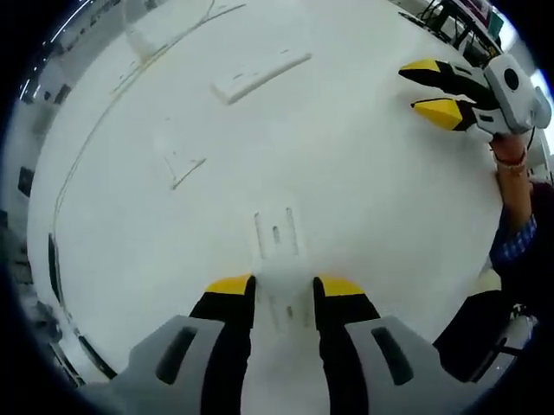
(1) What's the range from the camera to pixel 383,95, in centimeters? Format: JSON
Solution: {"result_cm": 15.8}
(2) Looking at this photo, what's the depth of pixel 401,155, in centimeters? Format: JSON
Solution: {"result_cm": 14.7}
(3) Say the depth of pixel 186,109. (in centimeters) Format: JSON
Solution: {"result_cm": 16.0}
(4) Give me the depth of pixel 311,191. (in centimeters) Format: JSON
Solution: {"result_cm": 14.4}
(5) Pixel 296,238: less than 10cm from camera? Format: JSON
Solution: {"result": false}
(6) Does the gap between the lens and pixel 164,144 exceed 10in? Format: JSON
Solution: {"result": false}
